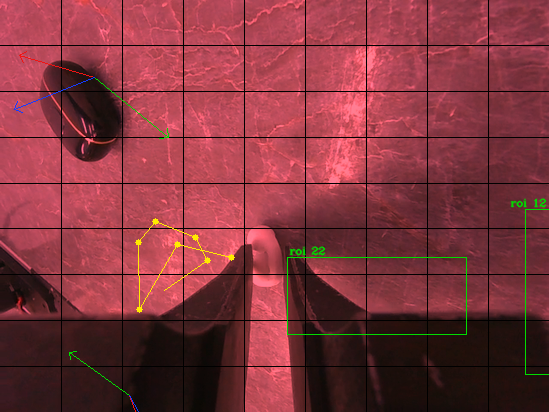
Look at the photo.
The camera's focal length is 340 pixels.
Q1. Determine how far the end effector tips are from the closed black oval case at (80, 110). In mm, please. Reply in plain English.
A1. About 127 millimeters from the closed black oval case at (80, 110).

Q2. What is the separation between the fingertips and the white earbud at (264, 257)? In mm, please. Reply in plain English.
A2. I estimate 5 millimeters.

